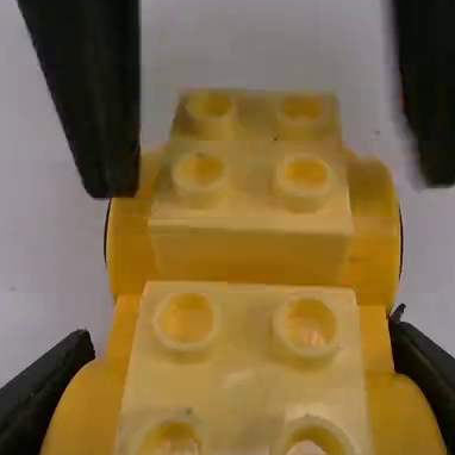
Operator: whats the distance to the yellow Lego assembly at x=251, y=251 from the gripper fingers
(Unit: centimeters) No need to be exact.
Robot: About 3 cm.
